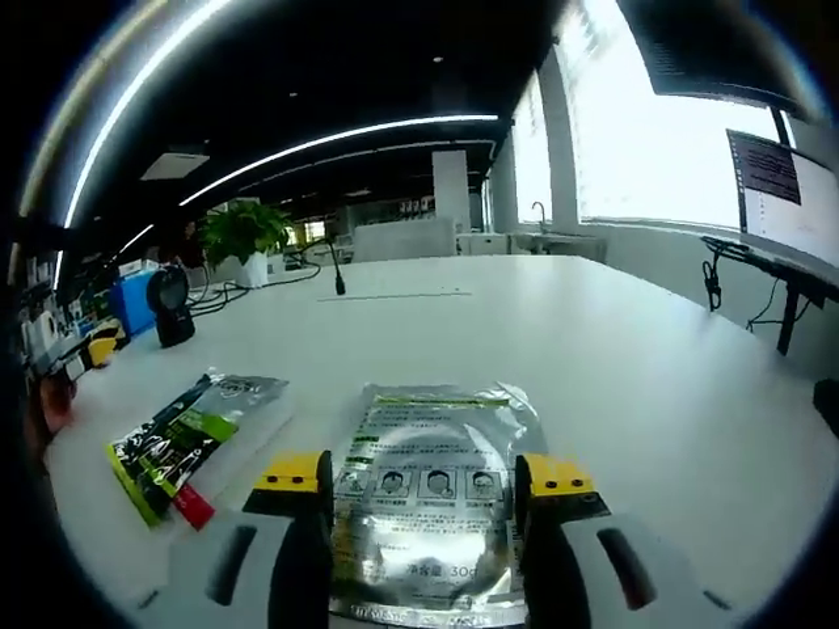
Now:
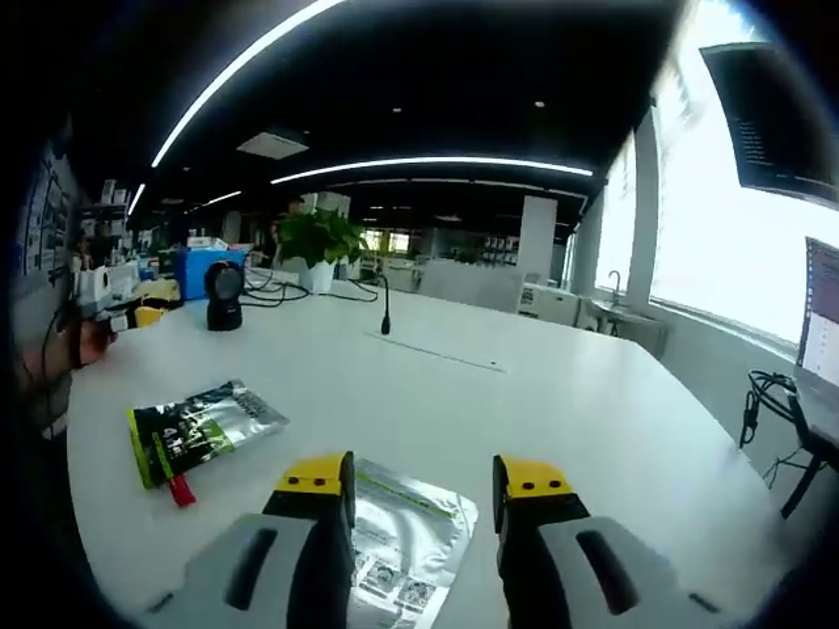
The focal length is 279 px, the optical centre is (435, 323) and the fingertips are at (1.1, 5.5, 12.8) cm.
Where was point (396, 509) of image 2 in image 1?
[445, 415]
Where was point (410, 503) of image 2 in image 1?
[458, 406]
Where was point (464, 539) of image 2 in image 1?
[528, 415]
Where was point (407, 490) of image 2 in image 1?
[449, 396]
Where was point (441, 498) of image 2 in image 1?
[487, 390]
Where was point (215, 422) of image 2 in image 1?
[205, 413]
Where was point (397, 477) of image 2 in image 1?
[435, 389]
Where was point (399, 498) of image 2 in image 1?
[444, 405]
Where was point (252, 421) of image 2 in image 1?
[246, 394]
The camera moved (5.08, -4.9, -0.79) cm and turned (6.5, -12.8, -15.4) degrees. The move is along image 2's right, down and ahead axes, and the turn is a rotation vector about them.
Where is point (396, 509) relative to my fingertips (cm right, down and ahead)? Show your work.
Match in image 1: (445, 415)
Lens distortion: too large to triangulate
Estimated depth ≈ 16.2 cm
Right of the camera ≈ -2.7 cm
Down from the camera ≈ 13.1 cm
From the fingertips = (right, down, depth) - fingertips = (-2.7, 13.1, 16.2) - (1.1, 5.5, 12.8) = (-3.8, 7.6, 3.4) cm
Is that point where the fingertips would close? no
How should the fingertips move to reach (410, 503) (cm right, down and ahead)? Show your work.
Match in image 1: (458, 406)
Lens distortion: large, but it mostly cancels out here
Corrected for the turn = (458, 406) rotated by (-6.5, 12.8, 15.4) degrees = (495, 458)
Shift in x = 495 - 410 = 85 px
Pixels from centre = 495 - 435 = 60 px
Depth = (focal length × move right - pixels from centre × move ahead) / shift = (279 × 5.08 - 60 × (-0.79)) / 85 = (1417.32 - (-47.4)) / 85 = 1464.72 / 85 = 17.2 cm
Right of the camera ≈ -1.8 cm
Down from the camera ≈ 13.2 cm
From the fingertips = (right, down, depth) - fingertips = (-1.8, 13.2, 17.2) - (1.1, 5.5, 12.8) = (-2.9, 7.7, 4.4) cm
Is that point where the fingertips would close? no
